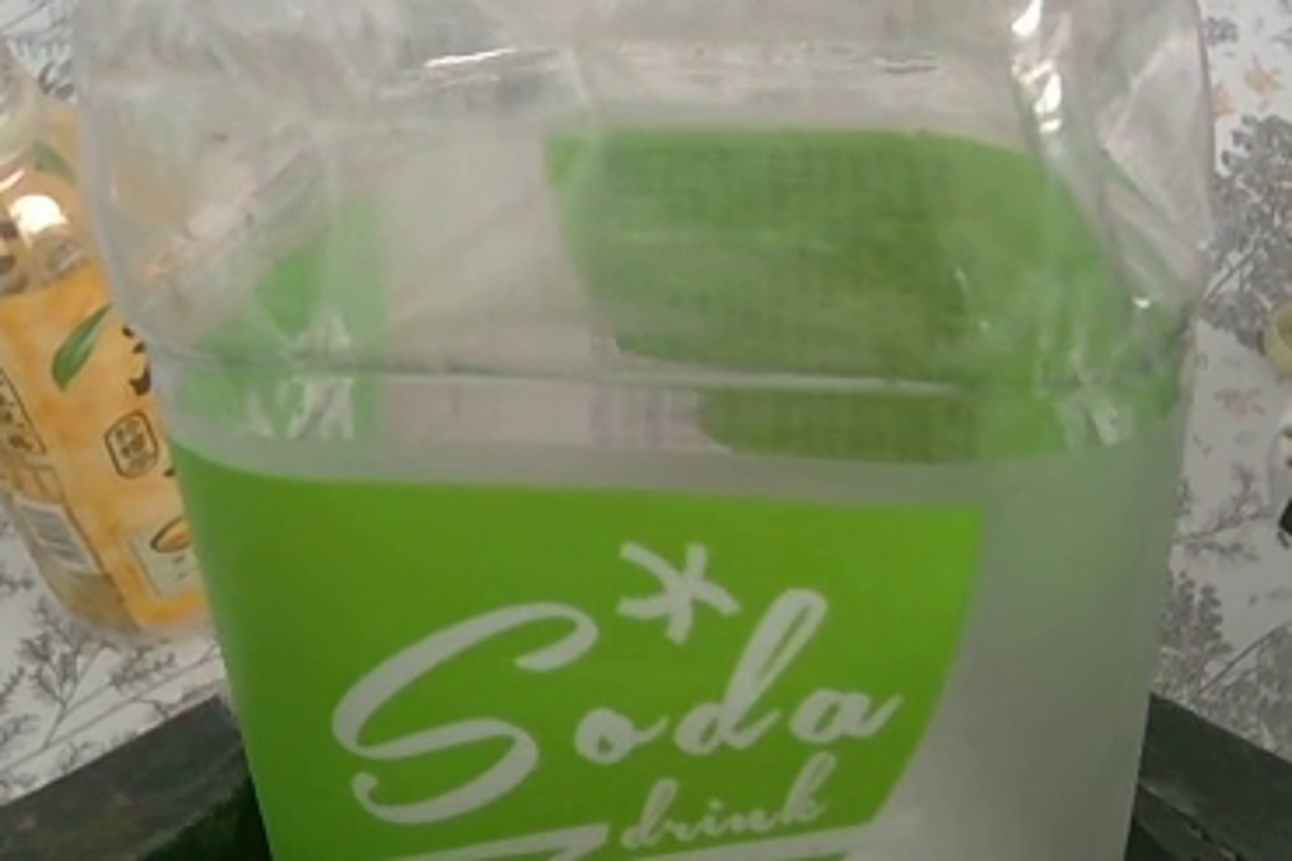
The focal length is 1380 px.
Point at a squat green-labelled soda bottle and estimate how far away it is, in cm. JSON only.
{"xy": [674, 460], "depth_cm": 6.4}
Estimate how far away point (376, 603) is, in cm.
6.8
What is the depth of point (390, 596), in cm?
6.8
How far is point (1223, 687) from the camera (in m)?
0.445
